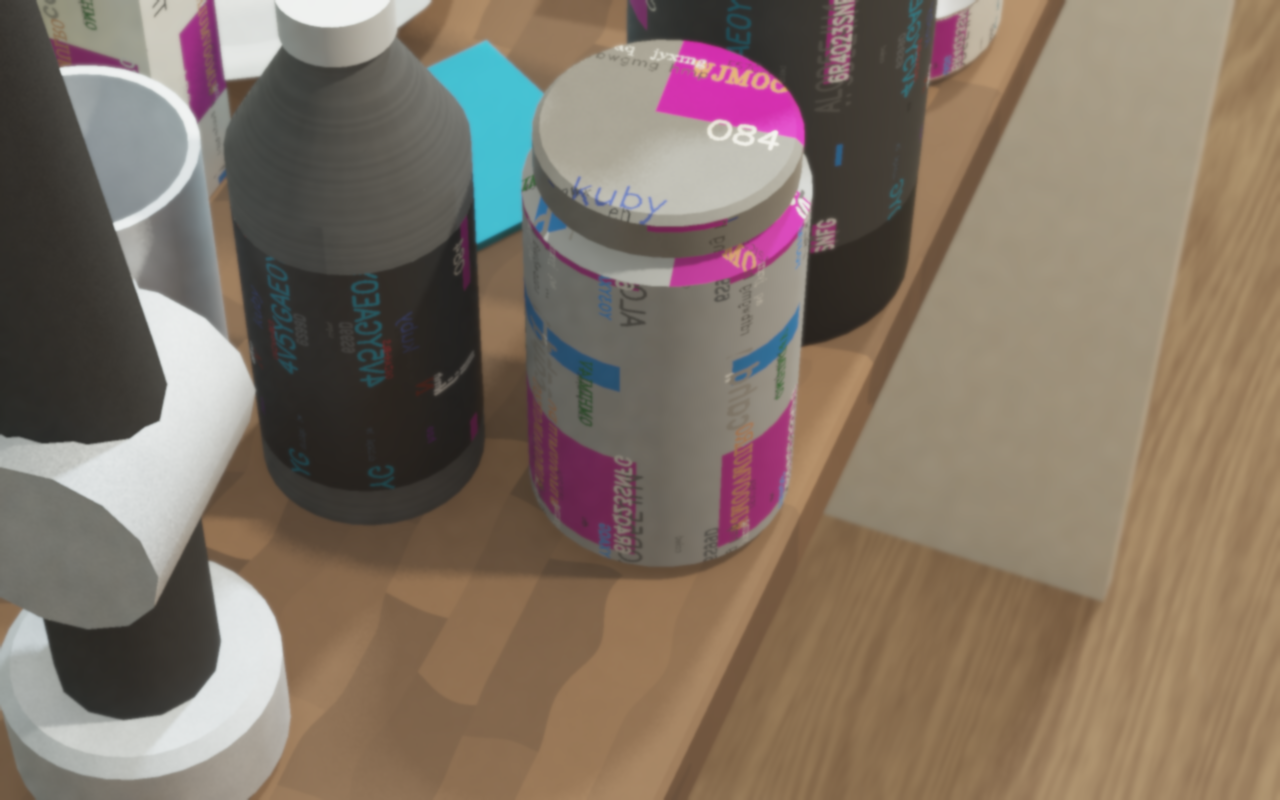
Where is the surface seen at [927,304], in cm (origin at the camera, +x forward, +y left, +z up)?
(171.3, -17.2, 5.7)

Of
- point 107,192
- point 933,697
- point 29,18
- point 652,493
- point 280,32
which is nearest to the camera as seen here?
point 29,18

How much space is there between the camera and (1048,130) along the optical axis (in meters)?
1.580

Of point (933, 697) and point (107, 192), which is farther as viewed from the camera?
point (933, 697)

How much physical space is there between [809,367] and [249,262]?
0.186 metres

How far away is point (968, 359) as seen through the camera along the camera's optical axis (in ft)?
5.686

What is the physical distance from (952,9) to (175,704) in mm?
353

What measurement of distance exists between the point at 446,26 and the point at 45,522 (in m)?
0.347

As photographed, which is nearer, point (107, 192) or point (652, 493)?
point (652, 493)

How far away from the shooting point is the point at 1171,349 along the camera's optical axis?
199.3 cm

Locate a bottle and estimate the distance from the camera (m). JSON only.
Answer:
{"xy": [358, 267], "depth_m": 0.732}

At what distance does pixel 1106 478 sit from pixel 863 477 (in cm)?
16.8

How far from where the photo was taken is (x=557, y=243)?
71.8 cm

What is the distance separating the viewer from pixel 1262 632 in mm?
1827

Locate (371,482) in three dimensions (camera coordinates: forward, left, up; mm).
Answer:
(795, 75, -23)

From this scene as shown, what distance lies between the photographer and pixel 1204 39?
149.5 centimetres

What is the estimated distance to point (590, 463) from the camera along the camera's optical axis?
2.519 ft

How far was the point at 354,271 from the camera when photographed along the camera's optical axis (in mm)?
733
